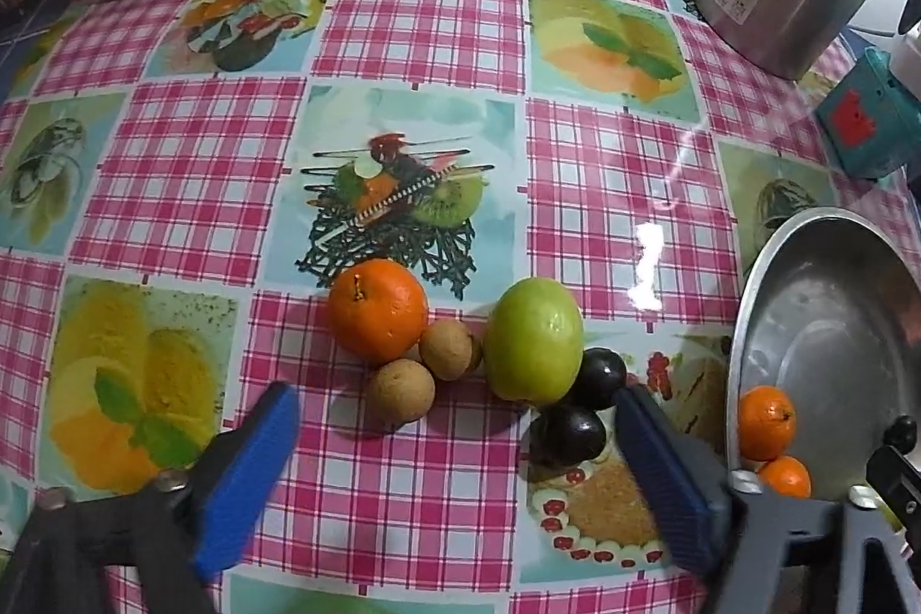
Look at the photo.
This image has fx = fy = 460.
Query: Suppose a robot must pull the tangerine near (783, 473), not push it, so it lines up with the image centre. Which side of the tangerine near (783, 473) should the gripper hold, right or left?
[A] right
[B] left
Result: [B] left
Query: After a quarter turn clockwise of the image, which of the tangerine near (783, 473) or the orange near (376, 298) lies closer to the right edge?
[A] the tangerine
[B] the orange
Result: [B] the orange
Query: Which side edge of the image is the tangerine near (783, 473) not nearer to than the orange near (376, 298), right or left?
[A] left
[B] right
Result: [A] left
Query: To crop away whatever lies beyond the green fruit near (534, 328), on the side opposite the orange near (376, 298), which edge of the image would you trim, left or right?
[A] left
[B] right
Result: [B] right
